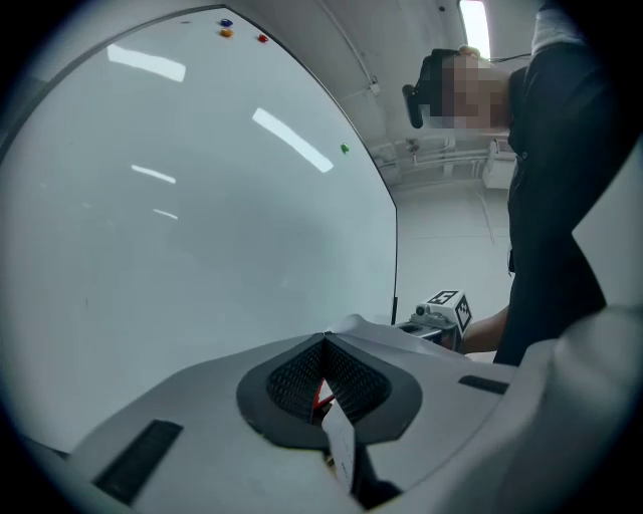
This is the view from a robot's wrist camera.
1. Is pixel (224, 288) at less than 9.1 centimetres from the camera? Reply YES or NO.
NO
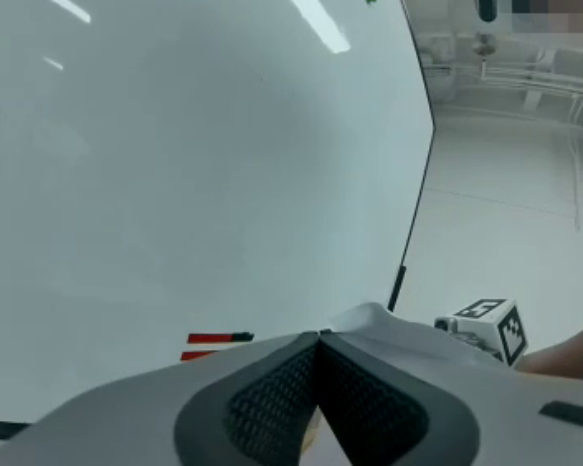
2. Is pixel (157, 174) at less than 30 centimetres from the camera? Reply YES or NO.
YES
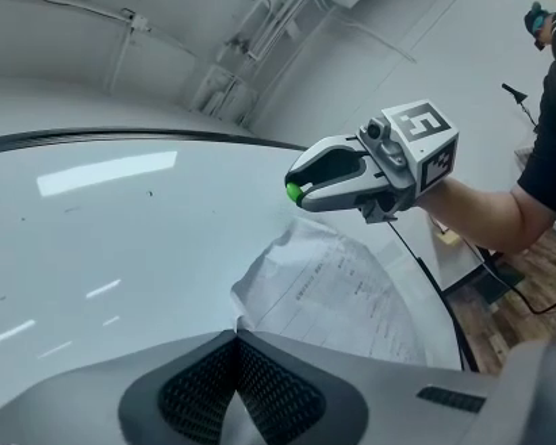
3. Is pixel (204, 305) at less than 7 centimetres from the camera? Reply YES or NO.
NO
